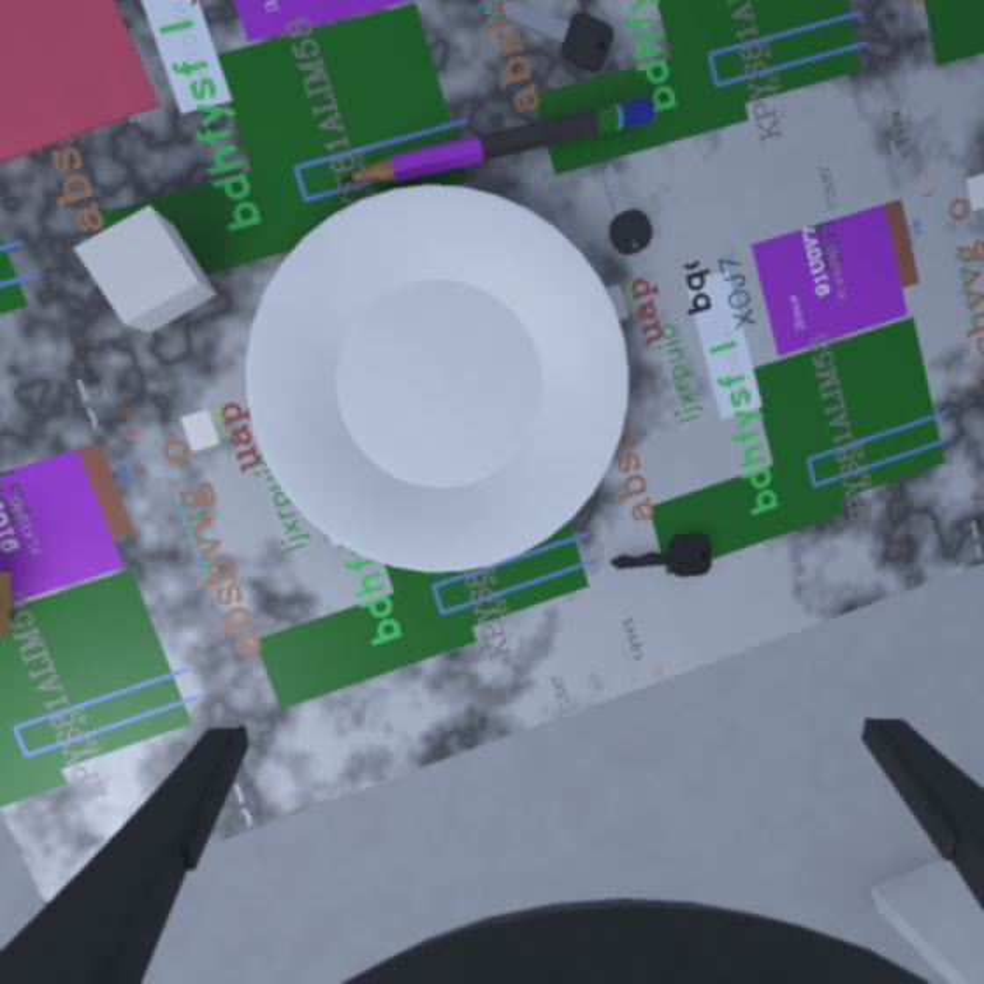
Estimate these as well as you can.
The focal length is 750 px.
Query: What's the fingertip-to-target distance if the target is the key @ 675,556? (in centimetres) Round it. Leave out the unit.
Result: 24
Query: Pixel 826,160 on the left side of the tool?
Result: no
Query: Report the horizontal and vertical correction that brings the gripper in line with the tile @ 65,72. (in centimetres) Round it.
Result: left by 18 / up by 13
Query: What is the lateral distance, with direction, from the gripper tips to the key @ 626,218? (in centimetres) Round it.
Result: right by 5
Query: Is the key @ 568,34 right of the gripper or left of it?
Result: right
